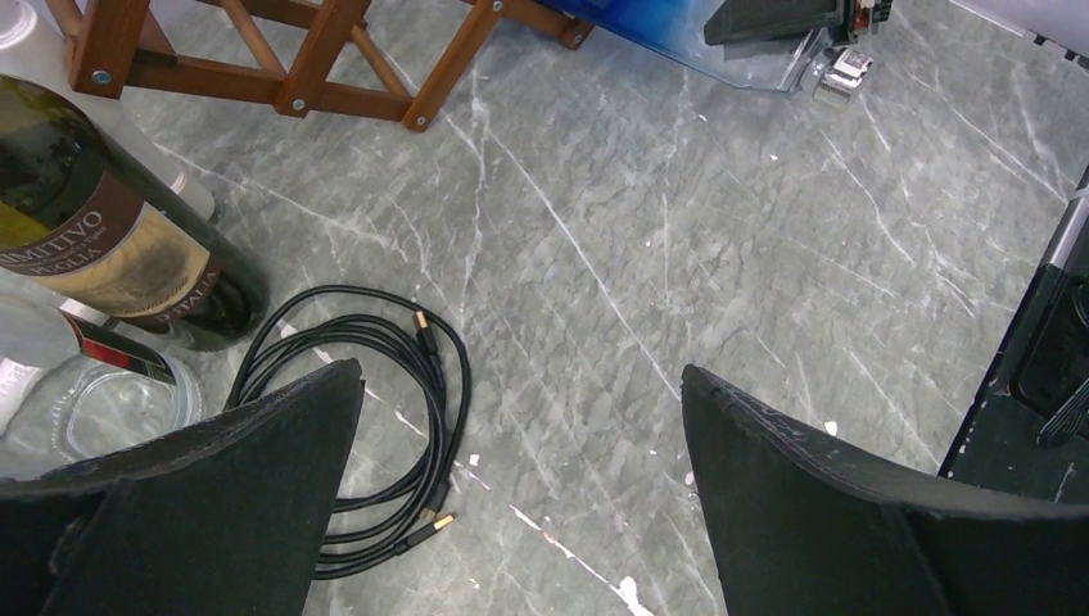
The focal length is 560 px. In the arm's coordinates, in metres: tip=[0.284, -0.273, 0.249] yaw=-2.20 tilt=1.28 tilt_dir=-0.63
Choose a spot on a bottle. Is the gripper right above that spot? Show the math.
Bottle: at (103, 238)
Where the gripper would land: (528, 474)
Gap right in the image: about -0.193 m
Gap up in the image: about 0.083 m
Image right, in the arm's axes = (cos(yaw), sin(yaw)) = (cos(-2.20), sin(-2.20)) = (-0.589, -0.808)
Image up, in the arm's axes = (-sin(yaw), cos(yaw)) = (0.808, -0.589)
Move = gap right * image right + gap up * image up = -0.193 * (-0.589, -0.808) + 0.083 * (0.808, -0.589) = (0.181, 0.107) m
Target = tip + move = (0.284, -0.273) + (0.181, 0.107) = (0.465, -0.166) m
Length of the move = sqrt(0.181^2 + 0.107^2) = 0.210 m
Lined up (within 0.02 m)? 0.210 >= 0.02, so no
